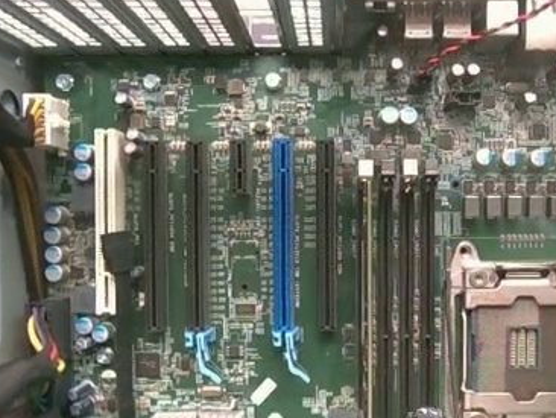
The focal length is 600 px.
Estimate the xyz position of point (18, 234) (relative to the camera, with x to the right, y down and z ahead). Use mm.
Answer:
(-120, 12, 293)

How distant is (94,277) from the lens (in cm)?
30.0

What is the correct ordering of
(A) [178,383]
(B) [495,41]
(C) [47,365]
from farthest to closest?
1. (A) [178,383]
2. (B) [495,41]
3. (C) [47,365]

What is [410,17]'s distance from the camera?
272 mm

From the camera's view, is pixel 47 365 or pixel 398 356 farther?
pixel 398 356

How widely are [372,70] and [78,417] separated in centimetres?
22.1

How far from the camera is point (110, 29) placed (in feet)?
0.866

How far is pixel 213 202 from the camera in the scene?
0.295 metres

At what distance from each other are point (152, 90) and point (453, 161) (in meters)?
0.149

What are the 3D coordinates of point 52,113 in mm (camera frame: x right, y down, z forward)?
(-100, -43, 284)

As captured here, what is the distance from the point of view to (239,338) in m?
0.293

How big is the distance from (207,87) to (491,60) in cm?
13.9

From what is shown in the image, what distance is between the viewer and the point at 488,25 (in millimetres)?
257

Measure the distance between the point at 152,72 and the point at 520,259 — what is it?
0.657ft

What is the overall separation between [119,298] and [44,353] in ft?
0.142

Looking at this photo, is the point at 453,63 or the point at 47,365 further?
the point at 453,63

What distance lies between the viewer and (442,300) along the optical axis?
283mm

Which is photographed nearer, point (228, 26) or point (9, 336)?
point (228, 26)

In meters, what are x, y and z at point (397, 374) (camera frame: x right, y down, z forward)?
(0.058, 0.080, 0.281)

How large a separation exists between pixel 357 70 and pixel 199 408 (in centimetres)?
18.1

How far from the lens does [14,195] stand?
28.8 cm

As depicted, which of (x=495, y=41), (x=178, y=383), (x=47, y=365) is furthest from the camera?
(x=178, y=383)

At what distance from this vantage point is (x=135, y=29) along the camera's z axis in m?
0.263
